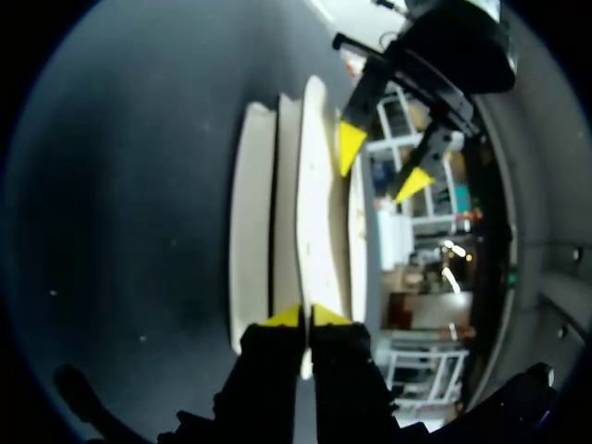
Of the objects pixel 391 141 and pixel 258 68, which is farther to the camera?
pixel 391 141

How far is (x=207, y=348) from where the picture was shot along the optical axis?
9.3 centimetres

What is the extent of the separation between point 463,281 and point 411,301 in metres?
1.149

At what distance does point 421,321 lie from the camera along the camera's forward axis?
9.956ft

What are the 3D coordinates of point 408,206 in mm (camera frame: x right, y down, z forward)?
(1421, -316, 2431)

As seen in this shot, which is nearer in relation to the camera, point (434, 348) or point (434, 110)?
point (434, 110)

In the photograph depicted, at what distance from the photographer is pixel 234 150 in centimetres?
12.6

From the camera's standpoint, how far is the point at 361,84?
0.349 feet

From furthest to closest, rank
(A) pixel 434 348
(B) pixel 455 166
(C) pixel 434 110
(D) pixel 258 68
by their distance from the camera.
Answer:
(B) pixel 455 166
(A) pixel 434 348
(D) pixel 258 68
(C) pixel 434 110

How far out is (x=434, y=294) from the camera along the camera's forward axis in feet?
9.831

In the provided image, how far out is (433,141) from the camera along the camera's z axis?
0.416 ft

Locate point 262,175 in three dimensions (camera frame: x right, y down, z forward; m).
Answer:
(-0.033, -0.042, 0.145)

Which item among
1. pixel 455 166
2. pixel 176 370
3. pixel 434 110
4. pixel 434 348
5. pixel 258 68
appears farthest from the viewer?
pixel 455 166

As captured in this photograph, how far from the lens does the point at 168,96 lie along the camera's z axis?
7.7 centimetres

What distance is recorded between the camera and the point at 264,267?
139 mm

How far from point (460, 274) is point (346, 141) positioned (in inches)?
159.14

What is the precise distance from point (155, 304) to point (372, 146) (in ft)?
10.109

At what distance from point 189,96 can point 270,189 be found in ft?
0.313

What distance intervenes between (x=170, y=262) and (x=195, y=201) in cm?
3.7

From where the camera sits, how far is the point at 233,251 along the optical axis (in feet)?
0.393

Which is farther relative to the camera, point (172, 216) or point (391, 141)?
point (391, 141)

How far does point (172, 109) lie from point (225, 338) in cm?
14.6

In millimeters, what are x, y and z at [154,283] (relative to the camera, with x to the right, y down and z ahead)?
(-75, 27, 74)
